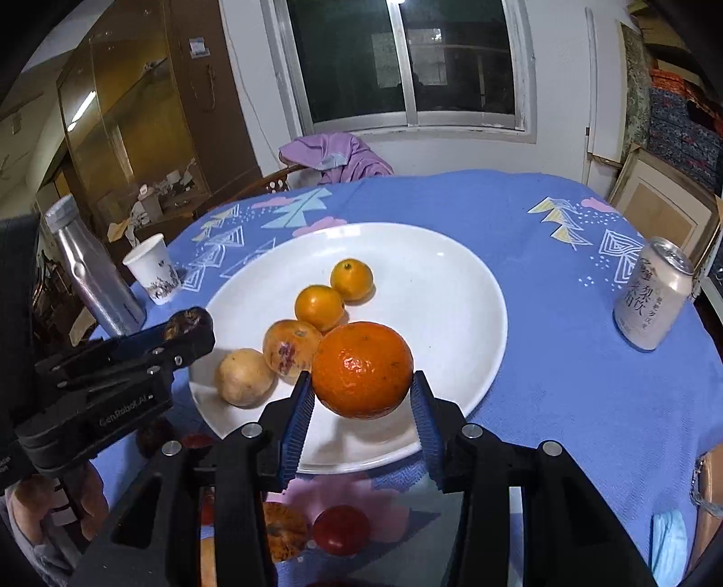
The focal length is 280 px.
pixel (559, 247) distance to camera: 27.1 cm
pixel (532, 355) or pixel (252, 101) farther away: Pixel (252, 101)
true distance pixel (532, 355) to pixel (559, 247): 17.4 cm
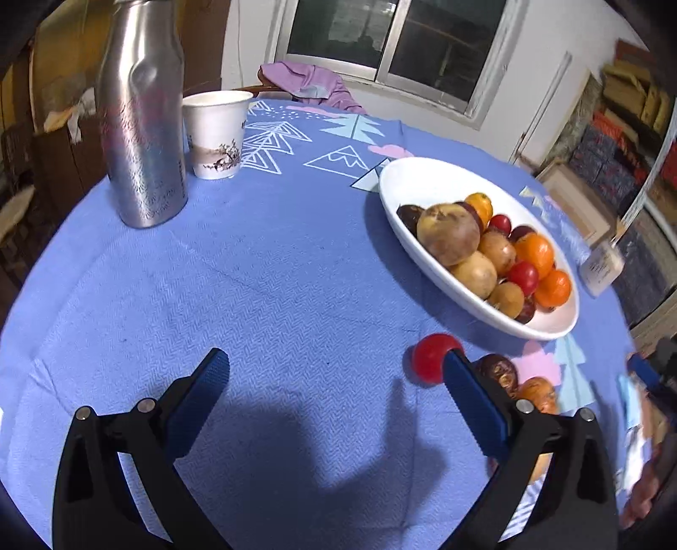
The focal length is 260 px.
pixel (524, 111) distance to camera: 92.0 cm
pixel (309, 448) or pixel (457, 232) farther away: Pixel (457, 232)
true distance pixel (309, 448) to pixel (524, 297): 18.4 cm
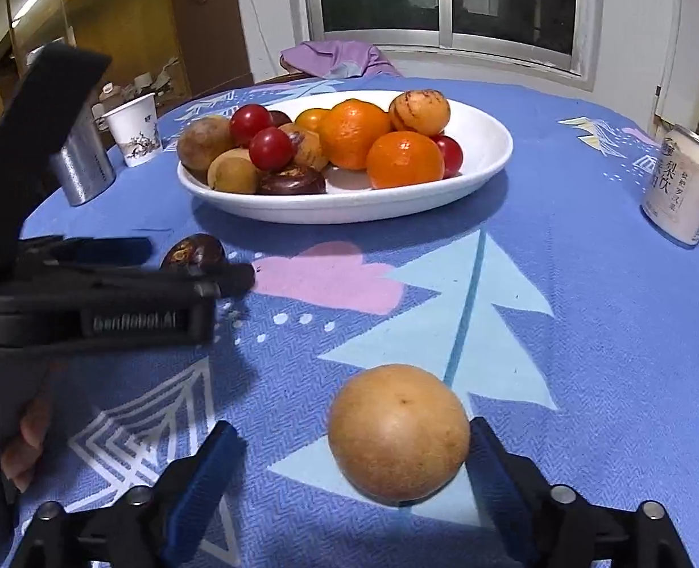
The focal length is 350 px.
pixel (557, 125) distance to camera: 36.4 cm
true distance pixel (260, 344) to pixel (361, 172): 14.7 cm
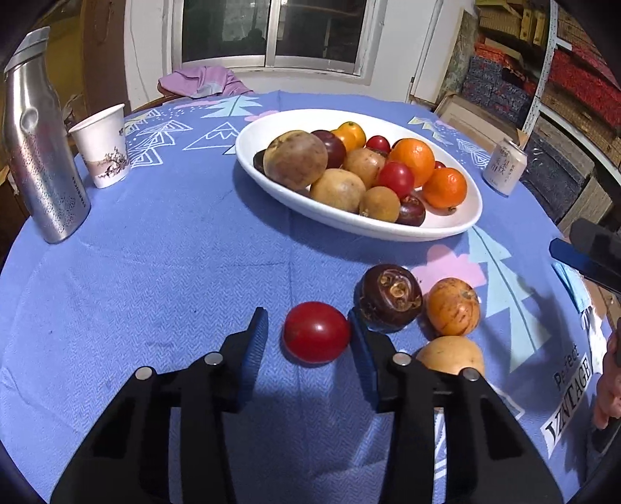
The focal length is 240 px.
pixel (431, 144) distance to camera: 26.5 cm
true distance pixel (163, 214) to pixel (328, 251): 14.0 cm
